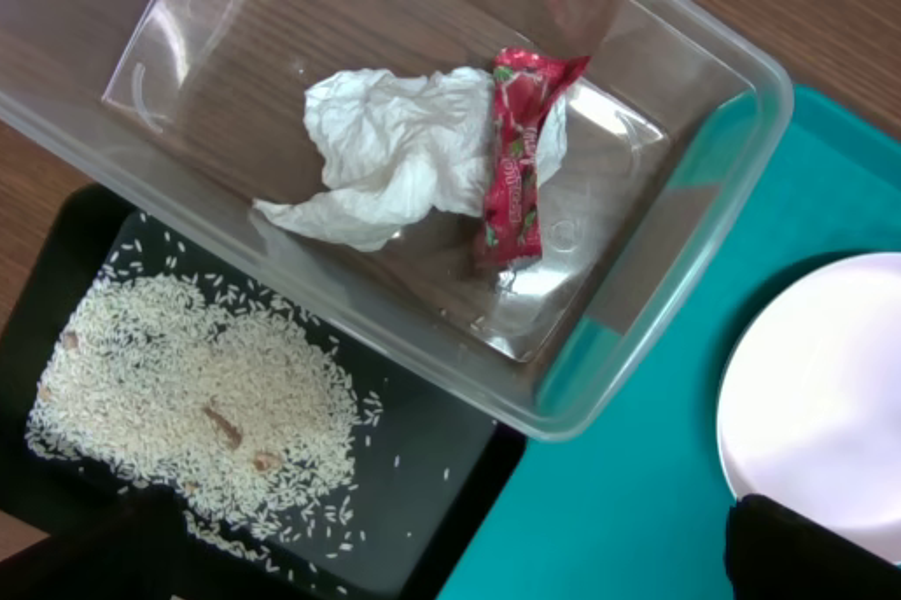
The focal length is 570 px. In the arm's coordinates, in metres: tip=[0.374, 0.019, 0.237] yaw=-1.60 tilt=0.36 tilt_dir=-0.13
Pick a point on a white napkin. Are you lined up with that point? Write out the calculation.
White napkin: at (399, 130)
Spot straight below the gripper: (443, 358)
Offset right in the picture ≈ -0.022 m
Offset up in the picture ≈ 0.106 m
Picture right, in the arm's axes = (cos(yaw), sin(yaw)) = (cos(-1.60), sin(-1.60)) = (-0.029, -1.000)
Picture up, in the arm's axes = (-sin(yaw), cos(yaw)) = (1.000, -0.029)
Move = offset right × picture right + offset up × picture up = -0.022 × (-0.029, -1.000) + 0.106 × (1.000, -0.029) = (0.107, 0.019) m
Target = tip + move = (0.374, 0.019) + (0.107, 0.019) = (0.481, 0.038) m
Length of the move = √(0.107² + 0.019²) = 0.109 m
Lined up (within 0.02 m)? 0.109 ≥ 0.02, so no
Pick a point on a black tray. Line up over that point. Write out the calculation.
Black tray: at (434, 431)
Spot straight below the gripper: (443, 358)
Offset right in the picture ≈ -0.003 m
Offset up in the picture ≈ -0.059 m
Picture right, in the arm's axes = (cos(yaw), sin(yaw)) = (cos(-1.60), sin(-1.60)) = (-0.029, -1.000)
Picture up, in the arm's axes = (-sin(yaw), cos(yaw)) = (1.000, -0.029)
Move = offset right × picture right + offset up × picture up = -0.003 × (-0.029, -1.000) + (-0.059) × (1.000, -0.029) = (-0.059, 0.005) m
Target = tip + move = (0.374, 0.019) + (-0.059, 0.005) = (0.315, 0.024) m
Length of the move = √((-0.059)² + 0.005²) = 0.059 m
Lined up already (within 0.02 m)? 0.059 ≥ 0.02, so no
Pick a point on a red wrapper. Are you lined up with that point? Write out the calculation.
Red wrapper: at (532, 76)
Spot straight below the gripper: (443, 358)
Offset right in the picture ≈ 0.046 m
Offset up in the picture ≈ 0.140 m
Picture right, in the arm's axes = (cos(yaw), sin(yaw)) = (cos(-1.60), sin(-1.60)) = (-0.029, -1.000)
Picture up, in the arm's axes = (-sin(yaw), cos(yaw)) = (1.000, -0.029)
Move = offset right × picture right + offset up × picture up = 0.046 × (-0.029, -1.000) + 0.140 × (1.000, -0.029) = (0.139, -0.050) m
Target = tip + move = (0.374, 0.019) + (0.139, -0.050) = (0.513, -0.031) m
Length of the move = √(0.139² + (-0.050)²) = 0.148 m
Lined up (within 0.02 m)? 0.148 ≥ 0.02, so no
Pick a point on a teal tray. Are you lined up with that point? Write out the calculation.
Teal tray: at (593, 551)
Spot straight below the gripper: (443, 358)
Offset right in the picture ≈ 0.097 m
Offset up in the picture ≈ -0.136 m
Picture right, in the arm's axes = (cos(yaw), sin(yaw)) = (cos(-1.60), sin(-1.60)) = (-0.029, -1.000)
Picture up, in the arm's axes = (-sin(yaw), cos(yaw)) = (1.000, -0.029)
Move = offset right × picture right + offset up × picture up = 0.097 × (-0.029, -1.000) + (-0.136) × (1.000, -0.029) = (-0.139, -0.093) m
Target = tip + move = (0.374, 0.019) + (-0.139, -0.093) = (0.235, -0.074) m
Length of the move = √((-0.139)² + (-0.093)²) = 0.167 m
Lined up (within 0.02 m)? 0.167 ≥ 0.02, so no
